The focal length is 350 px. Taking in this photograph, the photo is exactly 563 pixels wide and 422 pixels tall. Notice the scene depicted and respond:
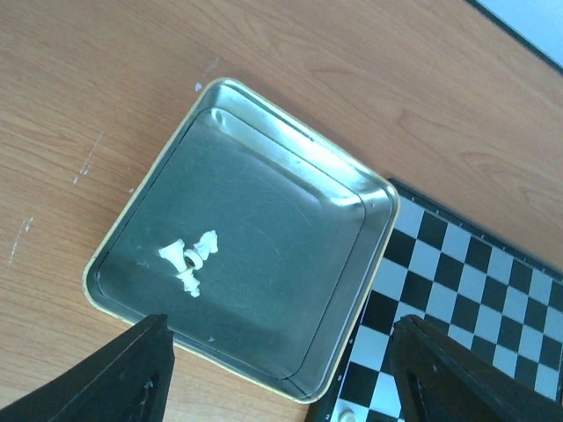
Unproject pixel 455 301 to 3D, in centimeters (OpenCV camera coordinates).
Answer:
(17.5, 8.9, 34.0)

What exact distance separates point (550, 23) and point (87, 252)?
61.3cm

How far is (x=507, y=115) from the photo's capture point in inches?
16.80

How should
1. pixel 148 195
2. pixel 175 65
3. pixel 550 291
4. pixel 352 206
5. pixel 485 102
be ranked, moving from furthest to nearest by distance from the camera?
pixel 485 102 → pixel 550 291 → pixel 352 206 → pixel 175 65 → pixel 148 195

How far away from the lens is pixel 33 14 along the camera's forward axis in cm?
26.7

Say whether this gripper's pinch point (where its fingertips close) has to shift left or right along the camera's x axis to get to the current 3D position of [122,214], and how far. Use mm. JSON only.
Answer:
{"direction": "left", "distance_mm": 100}

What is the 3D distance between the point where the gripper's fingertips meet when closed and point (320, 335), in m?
0.212

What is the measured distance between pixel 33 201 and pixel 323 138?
8.75 inches

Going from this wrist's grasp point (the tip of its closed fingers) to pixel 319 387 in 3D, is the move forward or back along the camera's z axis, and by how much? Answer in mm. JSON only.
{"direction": "forward", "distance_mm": 153}

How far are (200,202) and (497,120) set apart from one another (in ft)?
1.230

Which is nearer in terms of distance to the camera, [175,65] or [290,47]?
[175,65]

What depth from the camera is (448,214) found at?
353mm

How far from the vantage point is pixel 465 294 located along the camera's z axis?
34.5cm

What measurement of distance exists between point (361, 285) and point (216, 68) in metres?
0.228

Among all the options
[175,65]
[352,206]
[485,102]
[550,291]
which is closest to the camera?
[175,65]

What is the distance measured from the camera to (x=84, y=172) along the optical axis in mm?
263

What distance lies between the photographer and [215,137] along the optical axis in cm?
29.8

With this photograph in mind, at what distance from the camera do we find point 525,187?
0.419 metres

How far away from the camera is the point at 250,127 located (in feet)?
1.002

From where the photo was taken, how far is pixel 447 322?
0.333 meters

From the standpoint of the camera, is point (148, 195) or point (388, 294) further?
point (388, 294)

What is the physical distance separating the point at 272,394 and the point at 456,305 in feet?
0.655

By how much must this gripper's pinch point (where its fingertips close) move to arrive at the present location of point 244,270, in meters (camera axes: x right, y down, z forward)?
(-0.030, 0.014, 0.194)

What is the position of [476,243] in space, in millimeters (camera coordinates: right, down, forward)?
(208, 34, 359)

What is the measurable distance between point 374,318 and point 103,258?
0.229m

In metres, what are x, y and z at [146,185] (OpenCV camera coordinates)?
(-0.094, -0.019, 0.244)
